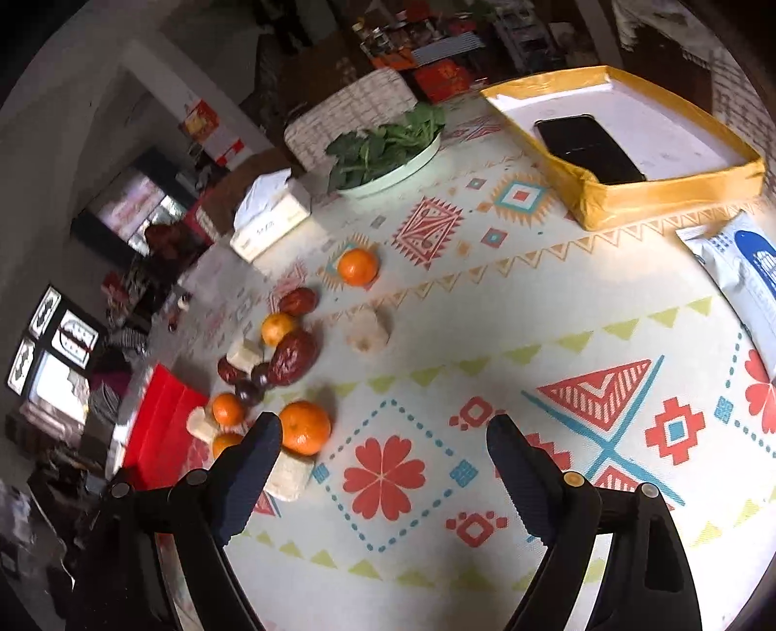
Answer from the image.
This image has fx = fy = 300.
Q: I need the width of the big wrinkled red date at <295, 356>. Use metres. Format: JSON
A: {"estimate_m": 0.031}
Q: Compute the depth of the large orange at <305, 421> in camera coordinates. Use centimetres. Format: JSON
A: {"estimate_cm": 17.7}
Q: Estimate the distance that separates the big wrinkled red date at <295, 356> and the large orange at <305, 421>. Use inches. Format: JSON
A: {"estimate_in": 2.5}
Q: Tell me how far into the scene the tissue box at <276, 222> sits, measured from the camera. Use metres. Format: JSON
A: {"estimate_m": 0.425}
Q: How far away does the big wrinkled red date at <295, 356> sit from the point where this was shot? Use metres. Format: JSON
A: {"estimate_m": 0.223}
